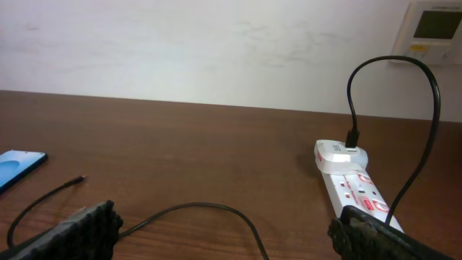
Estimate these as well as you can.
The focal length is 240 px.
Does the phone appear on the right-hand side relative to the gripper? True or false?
false

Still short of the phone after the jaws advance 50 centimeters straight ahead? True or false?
false

